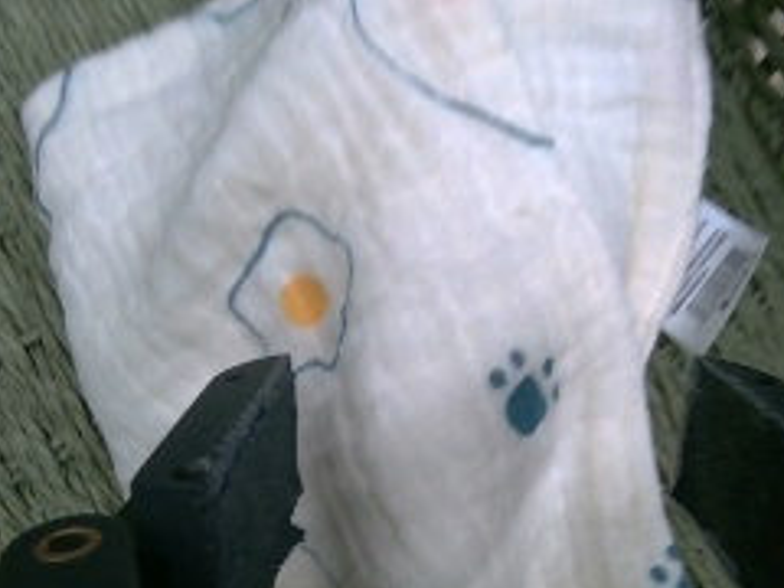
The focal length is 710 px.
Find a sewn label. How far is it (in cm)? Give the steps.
Pixel: (730, 246)
Edge pixels: (674, 342), (736, 219)
Apparent size = sqrt((736 - 674)**2 + (342 - 219)**2) = 138 px
Actual size ~ 3.6 cm
Depth = focal length * actual size / apparent size = 710 * 3.6 / 138 = 18.5 cm
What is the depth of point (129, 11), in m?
0.165
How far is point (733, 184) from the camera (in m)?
0.179
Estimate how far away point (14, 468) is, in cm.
15.4
